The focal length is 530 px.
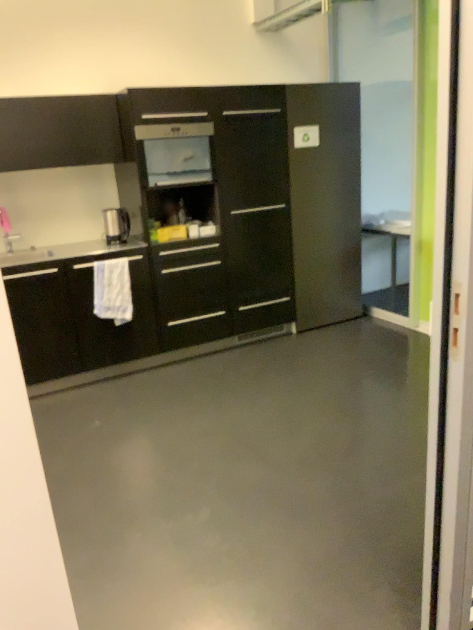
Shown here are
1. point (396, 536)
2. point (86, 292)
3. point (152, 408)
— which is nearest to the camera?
point (396, 536)

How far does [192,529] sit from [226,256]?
7.11ft

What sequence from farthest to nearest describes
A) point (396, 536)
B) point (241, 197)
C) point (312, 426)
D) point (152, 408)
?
point (241, 197) → point (152, 408) → point (312, 426) → point (396, 536)

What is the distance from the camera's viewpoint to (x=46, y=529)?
0.78 m

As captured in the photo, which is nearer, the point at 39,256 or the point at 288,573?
the point at 288,573

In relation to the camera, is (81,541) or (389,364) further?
(389,364)

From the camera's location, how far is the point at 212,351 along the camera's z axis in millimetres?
3949

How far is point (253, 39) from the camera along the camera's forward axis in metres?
4.21

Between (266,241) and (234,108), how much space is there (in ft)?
3.18

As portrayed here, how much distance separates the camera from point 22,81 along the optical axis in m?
3.54

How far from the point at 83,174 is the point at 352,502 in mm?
2914

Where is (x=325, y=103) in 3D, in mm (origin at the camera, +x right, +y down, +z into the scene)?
(667, -1523, 3934)

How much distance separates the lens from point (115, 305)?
11.6 feet

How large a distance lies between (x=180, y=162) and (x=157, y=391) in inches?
59.9

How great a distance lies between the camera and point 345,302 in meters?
4.43

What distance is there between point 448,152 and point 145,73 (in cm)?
328

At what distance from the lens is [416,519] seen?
2.05 m

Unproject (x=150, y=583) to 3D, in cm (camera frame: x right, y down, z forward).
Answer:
(-30, 97, 186)

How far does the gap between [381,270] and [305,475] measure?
2.55 metres

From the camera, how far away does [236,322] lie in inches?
159

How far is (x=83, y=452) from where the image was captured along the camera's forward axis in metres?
2.71

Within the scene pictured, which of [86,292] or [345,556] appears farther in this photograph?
[86,292]

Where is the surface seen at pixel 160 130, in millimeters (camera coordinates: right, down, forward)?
(-489, -1155, 3438)
